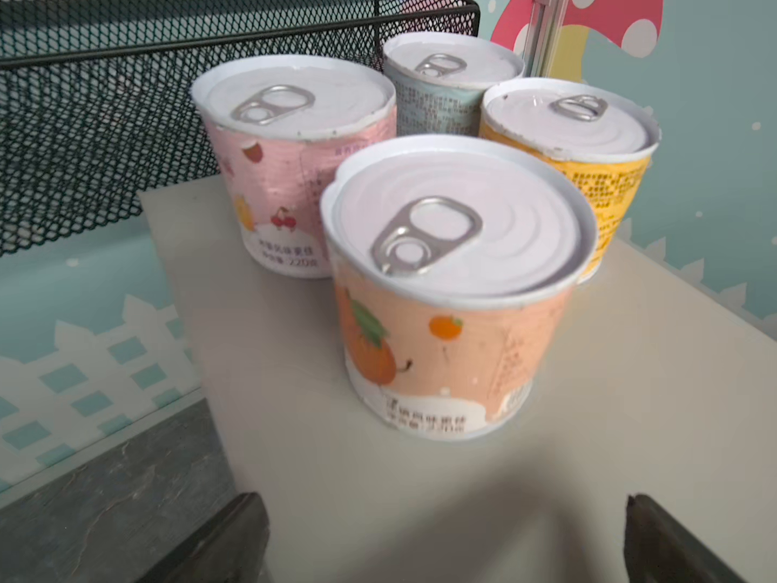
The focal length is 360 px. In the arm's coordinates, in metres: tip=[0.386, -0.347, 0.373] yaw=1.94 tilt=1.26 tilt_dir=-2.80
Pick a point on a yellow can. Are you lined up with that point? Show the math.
Yellow can: pixel (583, 128)
Spot straight below the gripper: (434, 534)
Gap right in the image ~ 0.057 m
Gap up in the image ~ 0.124 m
Image right, in the arm's axes = (cos(yaw), sin(yaw)) = (cos(1.94), sin(1.94)) = (-0.361, 0.933)
Image up, in the arm's axes = (-sin(yaw), cos(yaw)) = (-0.933, -0.361)
Move = gap right * image right + gap up * image up = 0.057 * (-0.361, 0.933) + 0.124 * (-0.933, -0.361) = (-0.136, 0.008) m
New position = tip + move = (0.386, -0.347) + (-0.136, 0.008) = (0.250, -0.339) m
Length of the move = sqrt((-0.136)**2 + 0.008**2) = 0.136 m
Lined up (within 0.02 m)? 0.136 >= 0.02, so no
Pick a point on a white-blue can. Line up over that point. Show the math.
White-blue can: pixel (439, 68)
Spot straight below the gripper: (434, 534)
Gap right in the image ~ -0.002 m
Gap up in the image ~ 0.175 m
Image right, in the arm's axes = (cos(yaw), sin(yaw)) = (cos(1.94), sin(1.94)) = (-0.361, 0.933)
Image up, in the arm's axes = (-sin(yaw), cos(yaw)) = (-0.933, -0.361)
Move = gap right * image right + gap up * image up = -0.002 * (-0.361, 0.933) + 0.175 * (-0.933, -0.361) = (-0.163, -0.065) m
New position = tip + move = (0.386, -0.347) + (-0.163, -0.065) = (0.223, -0.412) m
Length of the move = sqrt((-0.163)**2 + (-0.065)**2) = 0.175 m
Already lined up (within 0.02 m)? 0.175 >= 0.02, so no
